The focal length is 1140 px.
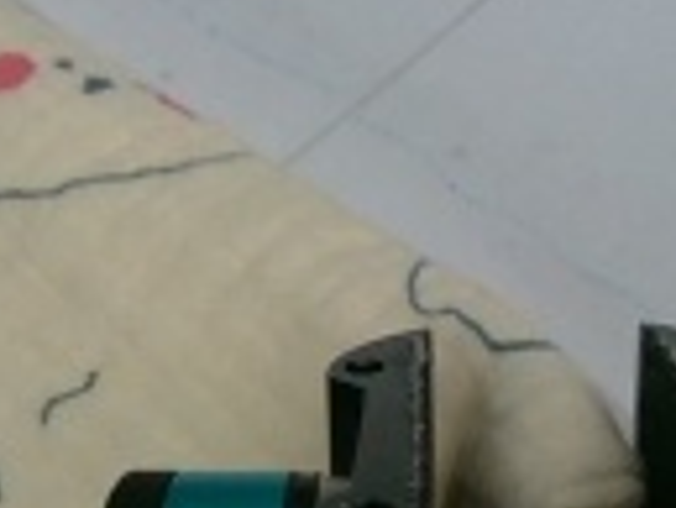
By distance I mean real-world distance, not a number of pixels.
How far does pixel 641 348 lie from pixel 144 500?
0.150 ft

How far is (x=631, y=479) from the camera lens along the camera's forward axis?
0.303 feet

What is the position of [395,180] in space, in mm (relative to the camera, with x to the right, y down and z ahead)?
(8, -10, 159)

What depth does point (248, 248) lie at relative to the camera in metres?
0.111

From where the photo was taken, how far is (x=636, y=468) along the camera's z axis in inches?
3.70

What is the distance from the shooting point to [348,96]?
0.170 meters

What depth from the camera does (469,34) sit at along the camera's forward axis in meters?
0.172

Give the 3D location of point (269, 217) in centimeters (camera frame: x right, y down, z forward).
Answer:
(-0.7, -0.3, 11.5)

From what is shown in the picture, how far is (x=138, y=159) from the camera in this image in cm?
13.2

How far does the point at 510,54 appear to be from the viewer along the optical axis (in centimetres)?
16.8

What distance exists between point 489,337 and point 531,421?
10 mm

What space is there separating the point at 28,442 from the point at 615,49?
0.098 meters

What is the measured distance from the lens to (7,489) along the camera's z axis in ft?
0.370

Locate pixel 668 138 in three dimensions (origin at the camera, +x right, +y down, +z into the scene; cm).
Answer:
(4.4, -1.5, 15.3)

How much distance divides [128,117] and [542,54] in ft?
0.202

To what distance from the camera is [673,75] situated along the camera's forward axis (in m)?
0.158
